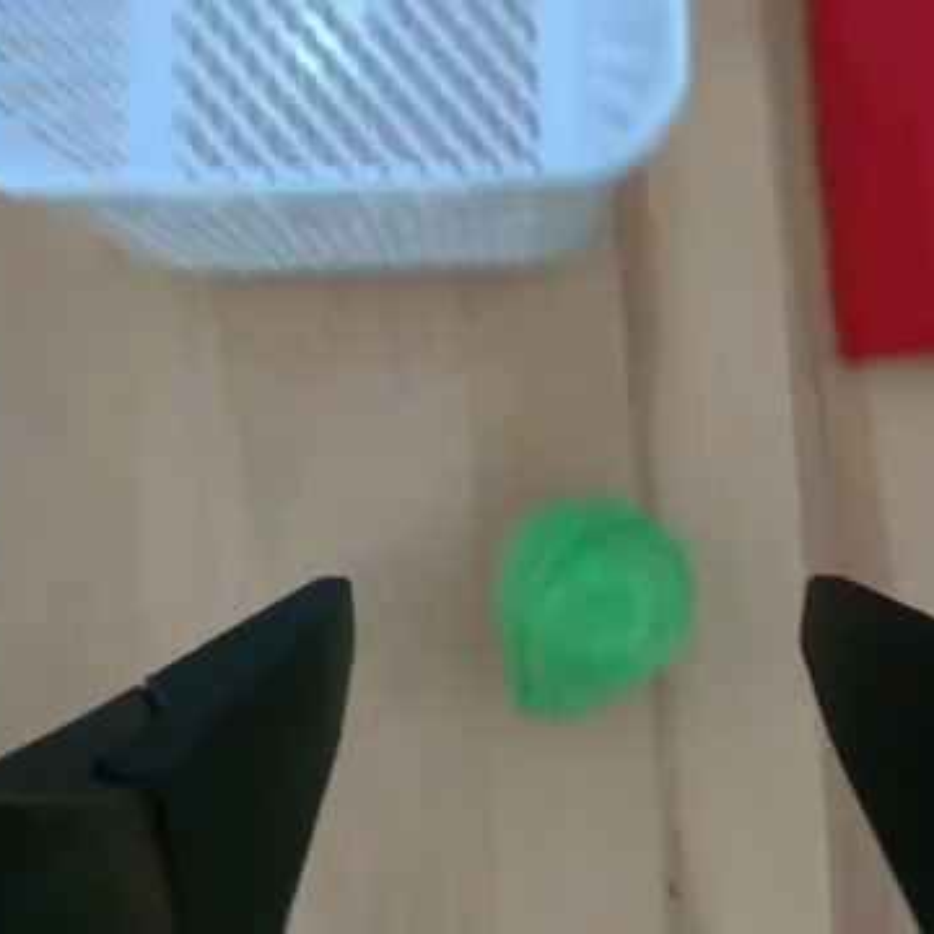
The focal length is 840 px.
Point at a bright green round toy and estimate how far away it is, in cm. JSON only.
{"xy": [595, 603], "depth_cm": 20.1}
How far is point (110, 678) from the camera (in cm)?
22.6
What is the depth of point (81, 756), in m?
0.062
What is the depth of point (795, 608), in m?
0.234
